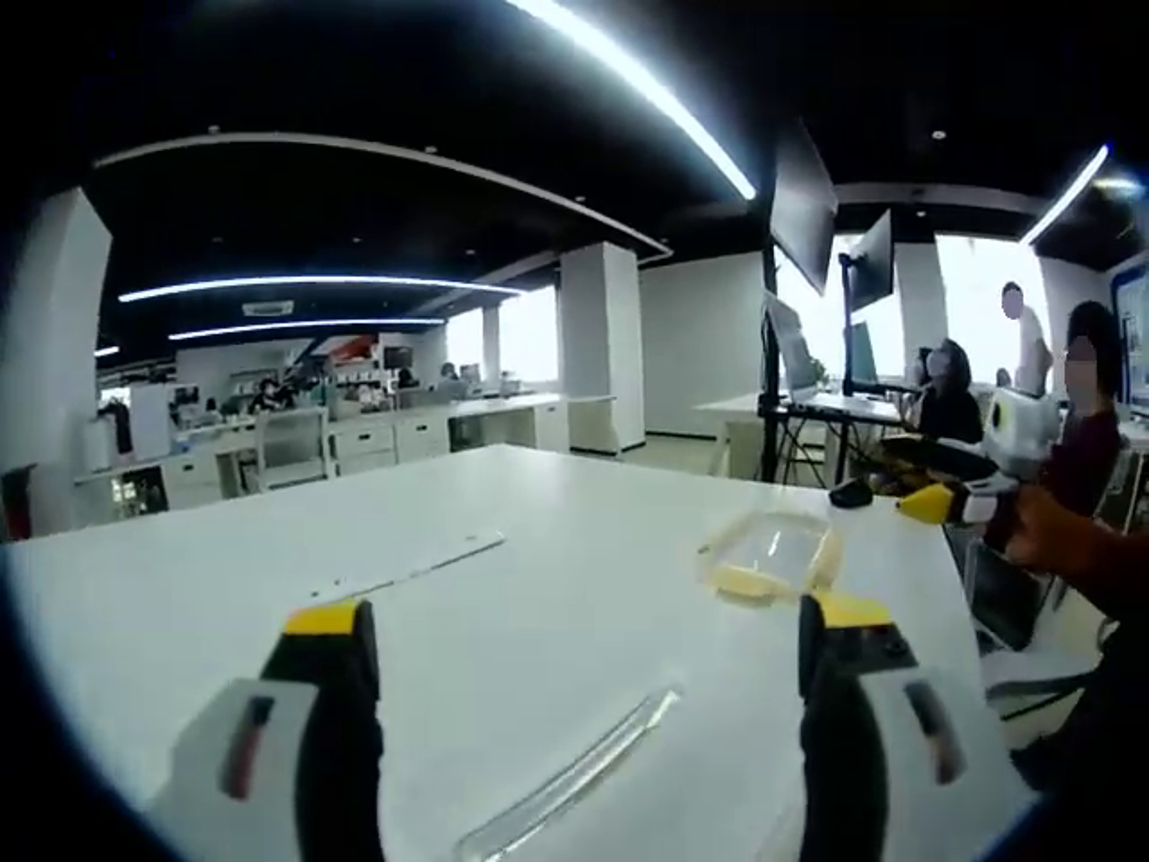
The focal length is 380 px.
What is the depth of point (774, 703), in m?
0.18
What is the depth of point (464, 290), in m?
5.61
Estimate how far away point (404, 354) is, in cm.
468.8
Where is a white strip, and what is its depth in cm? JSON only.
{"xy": [352, 322], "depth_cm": 536.1}
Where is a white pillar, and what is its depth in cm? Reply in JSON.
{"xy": [600, 324], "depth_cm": 446.2}
